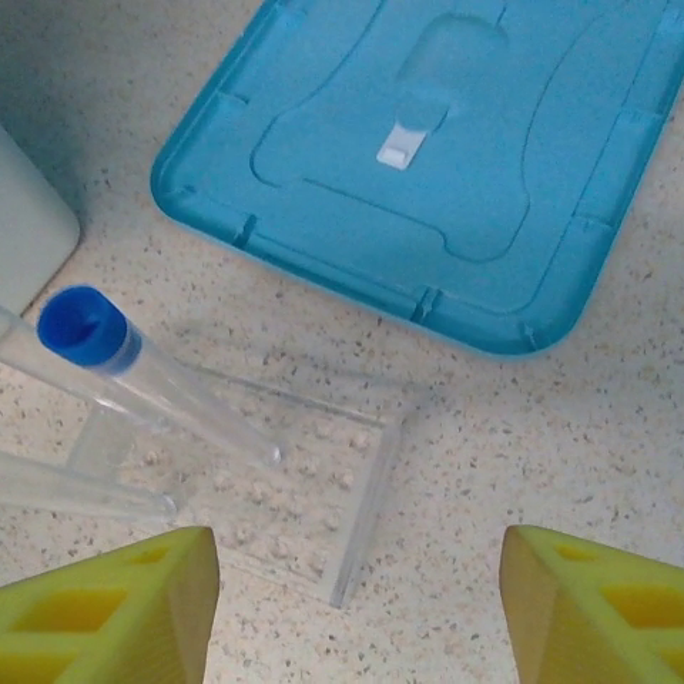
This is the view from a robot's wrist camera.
horizontal and vertical fingertip correction for the blue plastic lid seen at [435, 160] ... right by 4.4 cm, up by 2.9 cm
the blue plastic lid seen at [435, 160] distance from viewpoint ... 30.6 cm
